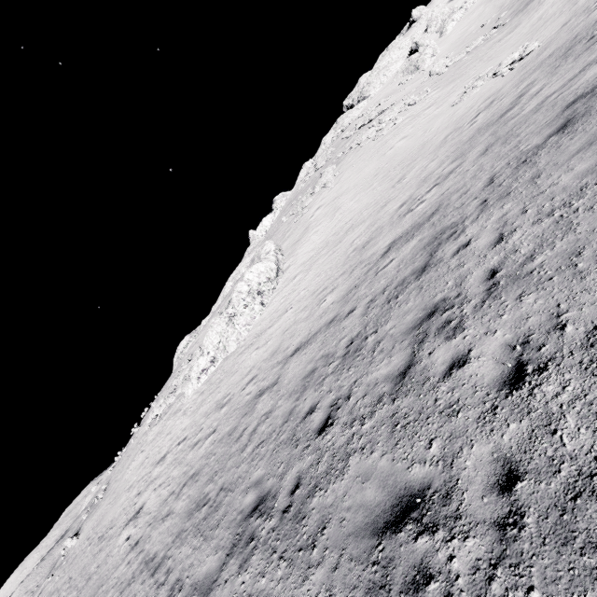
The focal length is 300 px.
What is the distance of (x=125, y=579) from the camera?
33.1 feet

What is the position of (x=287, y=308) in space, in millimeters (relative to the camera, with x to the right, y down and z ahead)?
(-652, 595, 18141)

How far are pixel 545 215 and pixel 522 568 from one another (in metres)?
6.31

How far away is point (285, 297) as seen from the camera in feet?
65.8

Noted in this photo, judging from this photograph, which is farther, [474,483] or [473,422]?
[473,422]

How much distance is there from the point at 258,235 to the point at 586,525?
45.2 meters

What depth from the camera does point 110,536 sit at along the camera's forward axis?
15.0m

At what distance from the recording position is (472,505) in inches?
126

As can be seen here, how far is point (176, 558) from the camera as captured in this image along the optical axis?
8.07 meters

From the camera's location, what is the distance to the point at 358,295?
1134 centimetres

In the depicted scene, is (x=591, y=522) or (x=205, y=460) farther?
(x=205, y=460)

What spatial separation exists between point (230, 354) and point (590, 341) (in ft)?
62.7

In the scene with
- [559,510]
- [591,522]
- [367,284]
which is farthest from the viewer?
[367,284]

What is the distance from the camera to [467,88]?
22.7 m

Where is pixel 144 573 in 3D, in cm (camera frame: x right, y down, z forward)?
(-476, 848, 921)

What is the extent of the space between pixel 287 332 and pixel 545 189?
36.6 feet

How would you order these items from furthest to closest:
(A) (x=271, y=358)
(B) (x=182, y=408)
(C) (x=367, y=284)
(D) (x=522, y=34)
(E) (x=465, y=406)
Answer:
(D) (x=522, y=34), (B) (x=182, y=408), (A) (x=271, y=358), (C) (x=367, y=284), (E) (x=465, y=406)

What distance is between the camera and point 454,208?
1034cm

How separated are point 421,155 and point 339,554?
71.2 feet

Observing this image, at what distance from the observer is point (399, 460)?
4414 mm

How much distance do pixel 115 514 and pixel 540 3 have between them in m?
51.2

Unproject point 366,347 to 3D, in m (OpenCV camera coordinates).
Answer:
(1.80, 1.30, 7.95)

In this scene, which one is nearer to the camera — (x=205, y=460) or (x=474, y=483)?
(x=474, y=483)
